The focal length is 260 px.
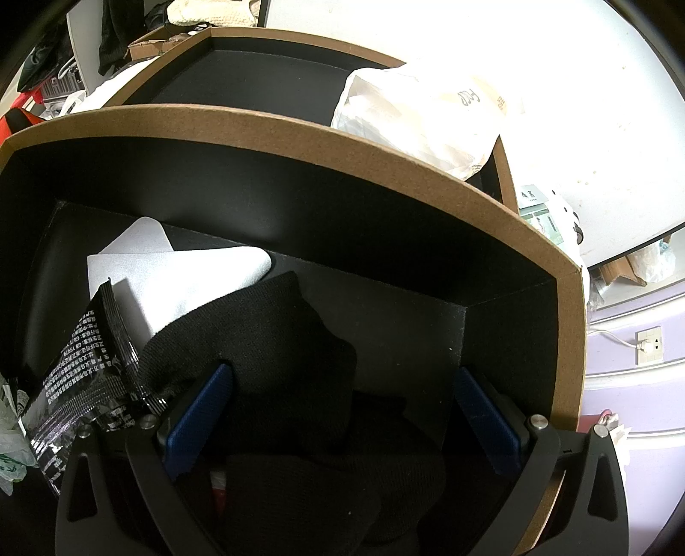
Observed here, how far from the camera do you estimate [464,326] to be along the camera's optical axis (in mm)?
142

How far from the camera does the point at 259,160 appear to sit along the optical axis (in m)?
0.066

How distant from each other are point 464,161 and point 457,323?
0.091 metres

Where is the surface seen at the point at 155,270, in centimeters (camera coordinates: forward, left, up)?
(10.4, 9.0, 1.0)

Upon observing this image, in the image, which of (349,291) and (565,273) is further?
(349,291)

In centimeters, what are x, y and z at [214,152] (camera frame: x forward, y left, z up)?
(6.4, 3.8, 4.2)

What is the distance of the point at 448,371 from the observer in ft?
0.440

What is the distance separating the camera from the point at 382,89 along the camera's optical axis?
11.1 centimetres

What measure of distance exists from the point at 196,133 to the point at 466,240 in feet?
0.303

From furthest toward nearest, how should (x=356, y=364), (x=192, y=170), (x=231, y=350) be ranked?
(x=356, y=364) → (x=231, y=350) → (x=192, y=170)

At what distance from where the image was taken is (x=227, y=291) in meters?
0.110

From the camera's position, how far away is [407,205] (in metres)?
0.074

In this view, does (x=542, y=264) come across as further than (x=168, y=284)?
No

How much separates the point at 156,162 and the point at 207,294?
6.2 cm

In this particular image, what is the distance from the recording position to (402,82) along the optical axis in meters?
0.108

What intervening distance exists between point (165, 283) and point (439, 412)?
156mm

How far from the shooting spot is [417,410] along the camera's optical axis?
12.5 centimetres

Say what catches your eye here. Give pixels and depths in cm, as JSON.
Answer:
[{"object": "black knit cloth", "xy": [274, 342], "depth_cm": 10.4}]
